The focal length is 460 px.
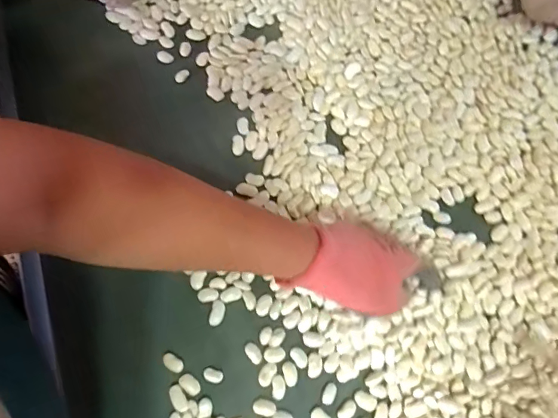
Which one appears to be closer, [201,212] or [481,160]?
[201,212]

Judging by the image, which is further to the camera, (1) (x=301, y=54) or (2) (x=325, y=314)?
(1) (x=301, y=54)

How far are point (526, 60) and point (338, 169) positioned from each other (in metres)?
0.266

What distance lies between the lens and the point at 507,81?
529mm

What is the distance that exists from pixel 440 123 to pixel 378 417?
31.3 cm

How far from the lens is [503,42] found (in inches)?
21.61

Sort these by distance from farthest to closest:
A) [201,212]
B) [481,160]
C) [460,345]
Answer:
[481,160]
[460,345]
[201,212]

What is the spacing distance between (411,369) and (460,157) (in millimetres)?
229

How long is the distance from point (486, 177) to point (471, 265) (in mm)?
102

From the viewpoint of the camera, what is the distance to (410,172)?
491 mm

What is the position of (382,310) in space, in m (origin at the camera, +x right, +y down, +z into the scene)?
(0.084, 0.082, 0.372)

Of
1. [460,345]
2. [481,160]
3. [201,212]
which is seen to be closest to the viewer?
[201,212]

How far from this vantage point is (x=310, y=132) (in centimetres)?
51.2

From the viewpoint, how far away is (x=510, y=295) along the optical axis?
1.513ft

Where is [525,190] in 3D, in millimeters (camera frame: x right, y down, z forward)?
(260, -19, 486)

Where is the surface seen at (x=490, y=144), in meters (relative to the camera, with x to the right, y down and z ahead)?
(0.233, -0.071, 0.506)

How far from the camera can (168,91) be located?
20.53 inches

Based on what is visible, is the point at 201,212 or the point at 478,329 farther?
the point at 478,329

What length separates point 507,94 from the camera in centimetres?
52.2

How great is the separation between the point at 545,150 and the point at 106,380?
0.529 metres

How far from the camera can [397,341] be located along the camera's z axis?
44.5 cm

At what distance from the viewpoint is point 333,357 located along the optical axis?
1.455ft

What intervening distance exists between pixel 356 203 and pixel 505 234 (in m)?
0.160
